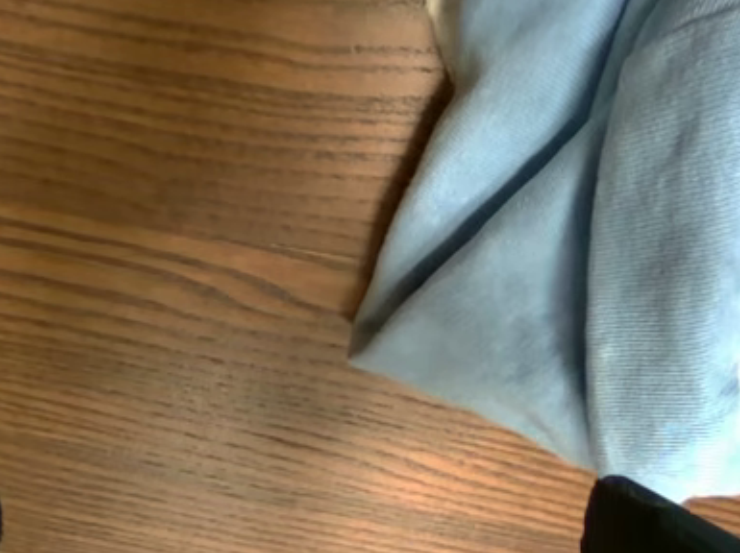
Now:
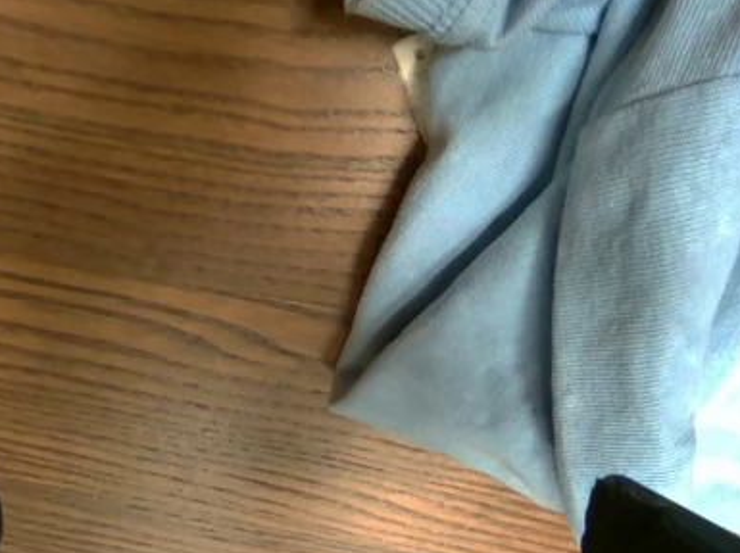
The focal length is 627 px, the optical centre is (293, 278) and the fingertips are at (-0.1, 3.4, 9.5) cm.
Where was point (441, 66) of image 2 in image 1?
out of view
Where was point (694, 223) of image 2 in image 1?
out of view
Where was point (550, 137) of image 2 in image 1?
[589, 71]
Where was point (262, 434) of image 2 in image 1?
[278, 390]
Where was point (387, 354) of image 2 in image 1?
[409, 305]
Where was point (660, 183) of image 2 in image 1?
[713, 112]
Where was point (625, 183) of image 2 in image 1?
[674, 114]
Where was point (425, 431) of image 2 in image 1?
[448, 385]
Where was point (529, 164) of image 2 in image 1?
[566, 100]
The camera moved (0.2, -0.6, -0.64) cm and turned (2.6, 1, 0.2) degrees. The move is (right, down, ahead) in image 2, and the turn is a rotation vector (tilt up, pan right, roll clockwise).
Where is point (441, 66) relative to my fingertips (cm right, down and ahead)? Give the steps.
Same point in image 1: out of view, so can't triangulate
Estimated depth ≈ 14.4 cm
Right of the camera = (x − centre x) × depth / focal length = (441 − 293) × 14.4 / 627 = 3.4 cm
Down from the camera = (y − centre y) × depth / focal length = (66 − 278) × 14.4 / 627 = -4.9 cm
Offset = (right, down, depth) − fingertips = (3.4, -4.9, 14.4) − (-0.1, 3.4, 9.5) = (3.5, -8.3, 4.9) cm
Between the fingers? no
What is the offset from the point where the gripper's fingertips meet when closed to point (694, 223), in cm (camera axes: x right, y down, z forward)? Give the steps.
Same point in image 1: out of view, so can't triangulate
Estimated depth ≈ 11.6 cm
Right of the camera = (x − centre x) × depth / focal length = (694 − 293) × 11.6 / 627 = 7.4 cm
Down from the camera = (y − centre y) × depth / focal length = (223 − 278) × 11.6 / 627 = -1.0 cm
Offset = (right, down, depth) − fingertips = (7.4, -1.0, 11.6) − (-0.1, 3.4, 9.5) = (7.5, -4.4, 2.1) cm
Between the fingers? no
